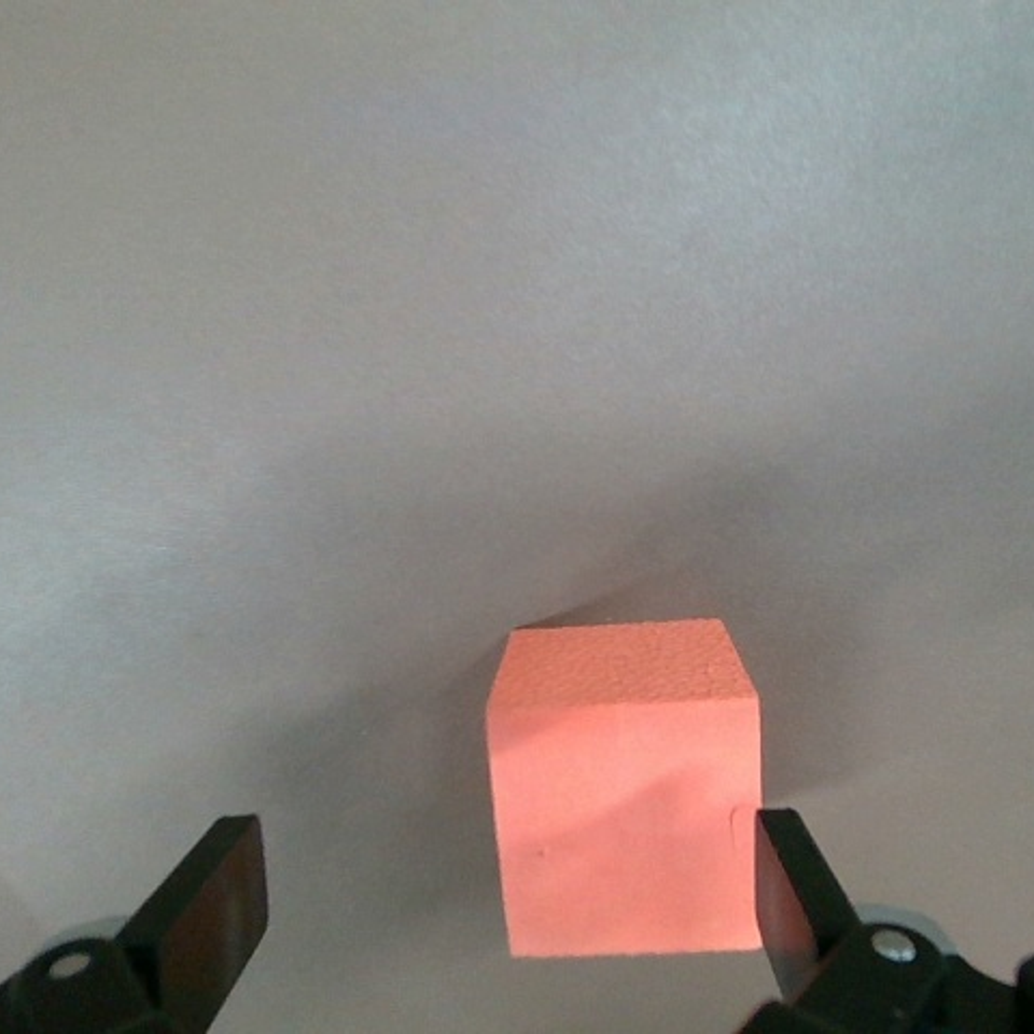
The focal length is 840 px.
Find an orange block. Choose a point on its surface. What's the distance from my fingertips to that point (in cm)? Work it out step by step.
Where the fingertips would meet: pixel (512, 823), depth ≈ 16.4 cm
Orange block: pixel (621, 727), depth ≈ 17.6 cm
Forward = object depth - fingertip depth = 17.6 - 16.4 = 1.2 cm
Right of the fingertips ≈ 2.2 cm
Down from the fingertips ≈ -1.6 cm
Total distance = √(forward² + right² + down²) = √(1.2² + 2.2² + (-1.6)²) = 3.0 cm
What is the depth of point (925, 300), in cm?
21.3
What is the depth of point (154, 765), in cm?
25.0
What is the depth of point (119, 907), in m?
0.261
